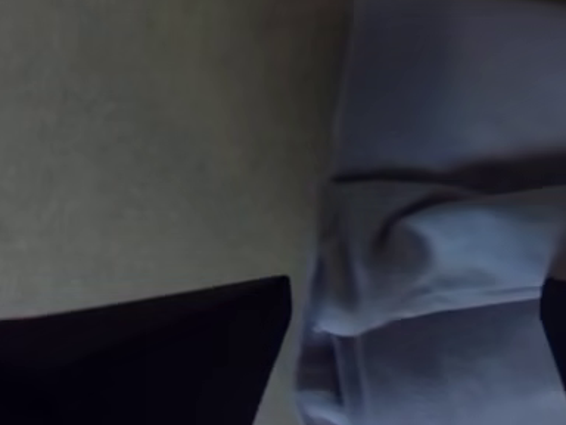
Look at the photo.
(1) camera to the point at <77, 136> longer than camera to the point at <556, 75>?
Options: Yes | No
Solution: Yes
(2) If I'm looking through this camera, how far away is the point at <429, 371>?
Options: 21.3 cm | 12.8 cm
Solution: 12.8 cm
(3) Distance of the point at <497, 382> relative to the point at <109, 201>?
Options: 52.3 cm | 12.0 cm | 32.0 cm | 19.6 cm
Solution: 12.0 cm
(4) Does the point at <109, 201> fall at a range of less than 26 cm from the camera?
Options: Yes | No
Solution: Yes
